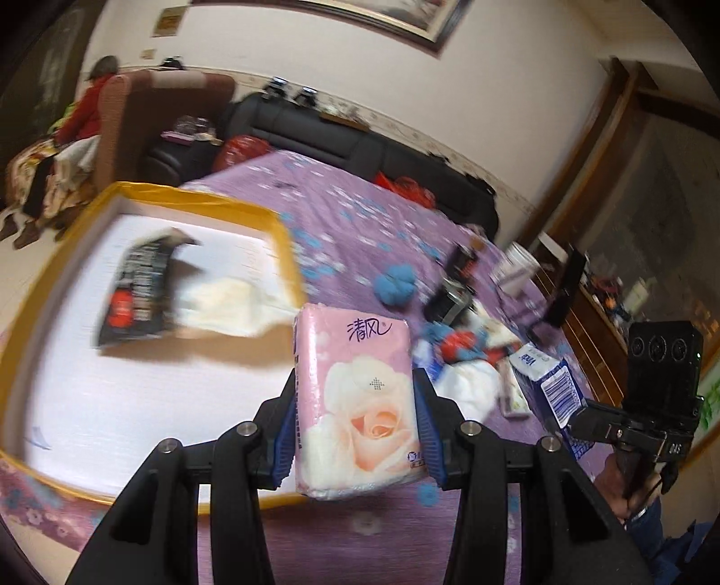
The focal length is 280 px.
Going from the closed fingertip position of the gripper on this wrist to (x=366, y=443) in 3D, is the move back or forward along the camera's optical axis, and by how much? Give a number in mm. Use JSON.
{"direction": "back", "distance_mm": 41}

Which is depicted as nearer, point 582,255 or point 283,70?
point 582,255

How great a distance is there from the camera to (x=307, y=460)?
0.08 metres

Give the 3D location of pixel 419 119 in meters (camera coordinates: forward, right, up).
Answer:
(1.488, 0.391, 1.191)

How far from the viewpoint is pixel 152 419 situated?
0.13 metres

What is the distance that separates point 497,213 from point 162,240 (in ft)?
7.04

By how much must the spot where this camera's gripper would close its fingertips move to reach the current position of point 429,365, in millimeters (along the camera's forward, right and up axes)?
(125, 67, -26)

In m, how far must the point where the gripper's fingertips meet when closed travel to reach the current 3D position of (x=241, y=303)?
0.12

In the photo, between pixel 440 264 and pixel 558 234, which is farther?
pixel 558 234

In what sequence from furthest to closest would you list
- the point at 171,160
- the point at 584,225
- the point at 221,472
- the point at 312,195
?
the point at 584,225, the point at 171,160, the point at 312,195, the point at 221,472

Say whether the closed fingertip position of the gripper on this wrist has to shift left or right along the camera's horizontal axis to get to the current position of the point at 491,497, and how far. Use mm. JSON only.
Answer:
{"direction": "right", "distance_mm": 32}

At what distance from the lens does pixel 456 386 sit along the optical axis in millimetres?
254

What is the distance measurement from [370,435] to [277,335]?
0.16m

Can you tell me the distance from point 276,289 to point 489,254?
69.1 cm

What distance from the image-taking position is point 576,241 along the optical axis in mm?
1343

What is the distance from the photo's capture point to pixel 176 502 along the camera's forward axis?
4.6 centimetres

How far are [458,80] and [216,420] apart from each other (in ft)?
6.69

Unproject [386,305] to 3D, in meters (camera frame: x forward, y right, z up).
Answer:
(0.357, 0.036, -0.004)

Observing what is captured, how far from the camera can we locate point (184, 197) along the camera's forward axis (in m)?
0.27

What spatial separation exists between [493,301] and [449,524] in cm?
45.6

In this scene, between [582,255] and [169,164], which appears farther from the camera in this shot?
[169,164]

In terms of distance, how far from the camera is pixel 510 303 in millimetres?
577

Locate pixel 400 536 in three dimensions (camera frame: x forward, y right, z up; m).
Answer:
(0.145, 0.030, -0.168)

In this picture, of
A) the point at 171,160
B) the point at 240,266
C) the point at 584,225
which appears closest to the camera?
the point at 240,266

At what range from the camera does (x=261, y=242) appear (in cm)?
33.4

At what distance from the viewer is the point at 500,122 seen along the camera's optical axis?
1426 mm

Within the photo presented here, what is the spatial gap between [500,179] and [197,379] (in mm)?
2119
